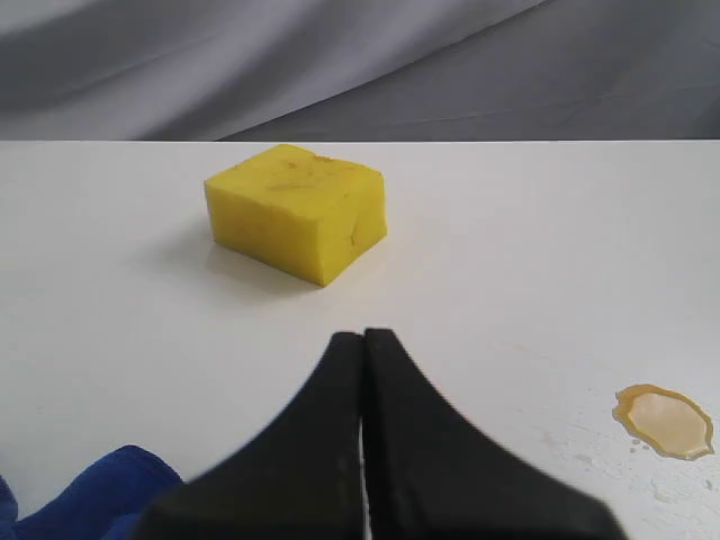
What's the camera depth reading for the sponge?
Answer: about 420 mm
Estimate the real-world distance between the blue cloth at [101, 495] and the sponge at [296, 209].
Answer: about 229 mm
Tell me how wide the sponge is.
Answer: about 148 mm
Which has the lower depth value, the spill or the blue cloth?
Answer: the blue cloth
